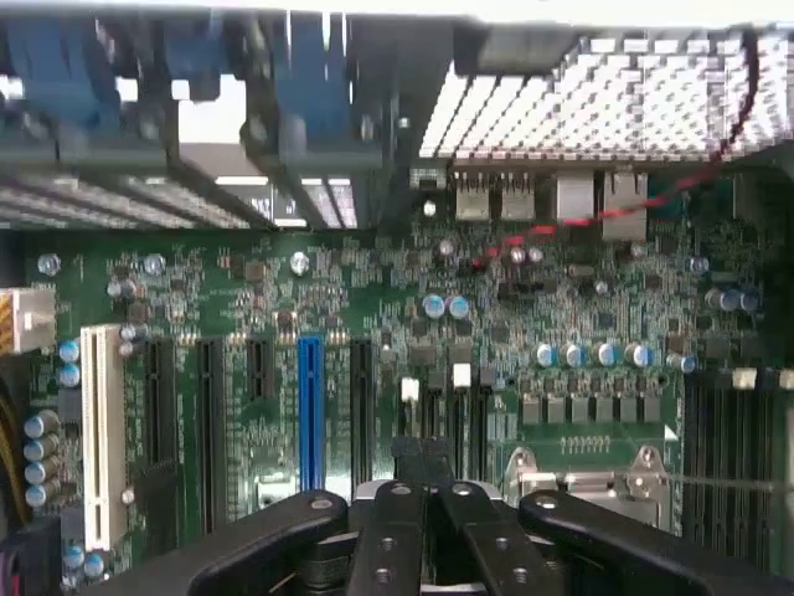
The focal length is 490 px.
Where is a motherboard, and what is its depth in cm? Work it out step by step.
Pixel: (261, 363)
Opposite edges: (34, 407), (761, 344)
Apparent span = sqrt((761 - 34)^2 + (407 - 344)^2) = 730 px
True span ≈ 30.9 cm
Depth = focal length * true span / apparent span = 490 * 30.9 / 730 = 20.7 cm
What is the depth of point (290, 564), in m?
0.094
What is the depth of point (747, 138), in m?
0.142
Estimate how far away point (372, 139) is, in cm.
9.5
